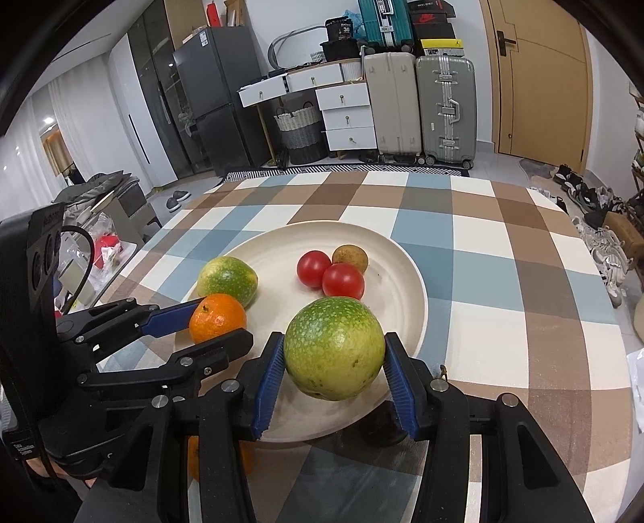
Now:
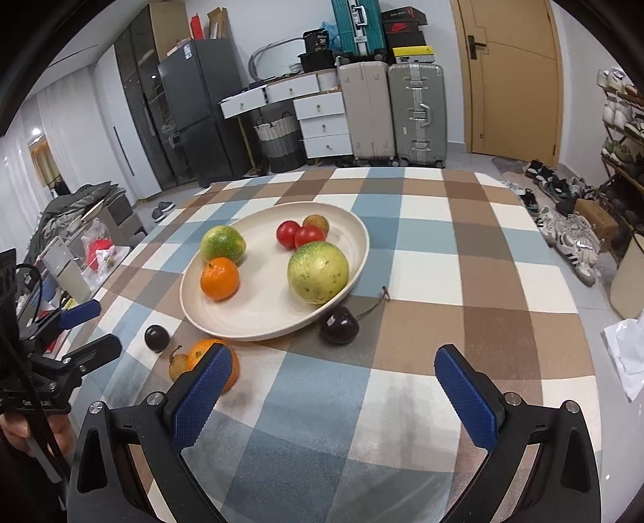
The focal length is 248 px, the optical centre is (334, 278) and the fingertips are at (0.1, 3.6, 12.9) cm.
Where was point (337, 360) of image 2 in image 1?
[374, 465]
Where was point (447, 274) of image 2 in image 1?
[514, 341]
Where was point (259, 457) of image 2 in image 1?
out of view
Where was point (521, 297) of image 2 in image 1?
[585, 372]
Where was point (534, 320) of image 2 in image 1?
[593, 401]
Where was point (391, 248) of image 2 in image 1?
[447, 298]
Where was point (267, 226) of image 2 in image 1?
[286, 249]
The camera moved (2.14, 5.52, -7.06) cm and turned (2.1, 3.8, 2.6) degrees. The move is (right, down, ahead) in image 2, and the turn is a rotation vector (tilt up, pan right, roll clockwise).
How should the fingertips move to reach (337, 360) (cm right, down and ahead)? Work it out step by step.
In image 1: (374, 465)
Lens distortion: too large to triangulate
Depth ≈ 19.1 cm
Right of the camera ≈ 0.2 cm
Down from the camera ≈ 6.6 cm
From the fingertips = (right, down, depth) - fingertips = (0.2, 6.6, 19.1) - (0.1, 3.6, 12.9) = (0.1, 3.0, 6.2) cm
Would the fingertips close on that exact spot? no
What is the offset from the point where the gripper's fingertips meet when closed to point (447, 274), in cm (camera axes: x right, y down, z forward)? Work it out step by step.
In image 1: (514, 341)
Lens distortion: too large to triangulate
Depth ≈ 23.6 cm
Right of the camera ≈ 11.7 cm
Down from the camera ≈ -0.4 cm
From the fingertips = (right, down, depth) - fingertips = (11.7, -0.4, 23.6) - (0.1, 3.6, 12.9) = (11.6, -4.0, 10.7) cm
Would the fingertips close on that exact spot? no
